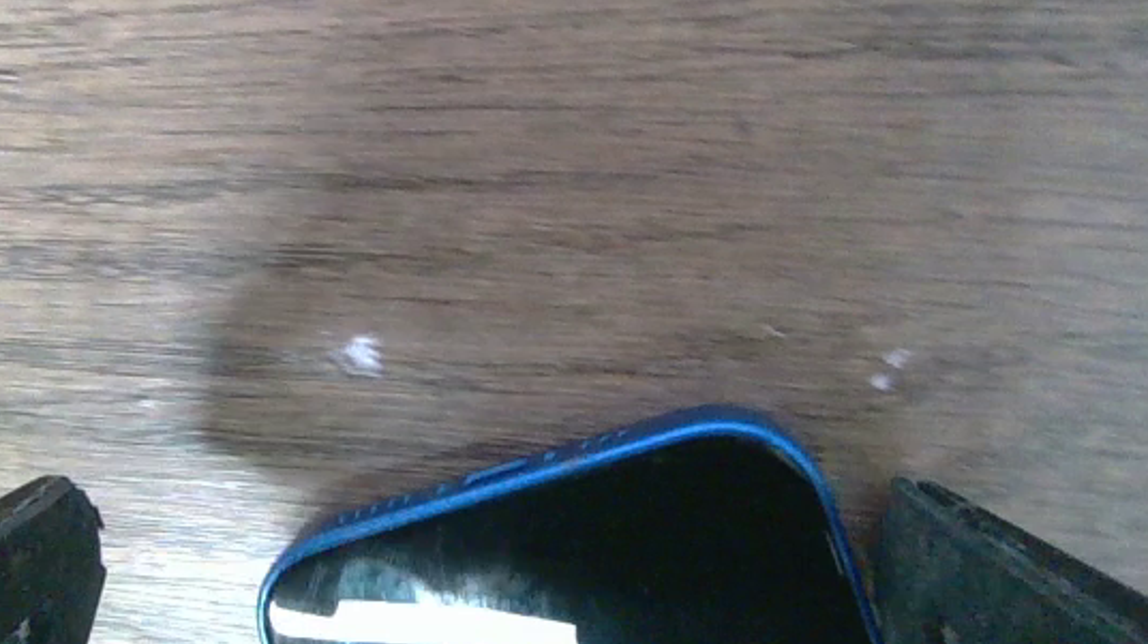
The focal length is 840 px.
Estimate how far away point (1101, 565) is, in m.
0.094
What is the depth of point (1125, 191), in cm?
8.8
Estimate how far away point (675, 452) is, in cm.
9.6
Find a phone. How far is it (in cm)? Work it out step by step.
Location: (643, 583)
Endpoints: (268, 576), (857, 576)
Apparent span = 857 − 268 = 589 px
Physical span ≈ 7.1 cm
Depth = focal length × physical span / apparent span = 840 × 7.1 / 589 = 10.1 cm
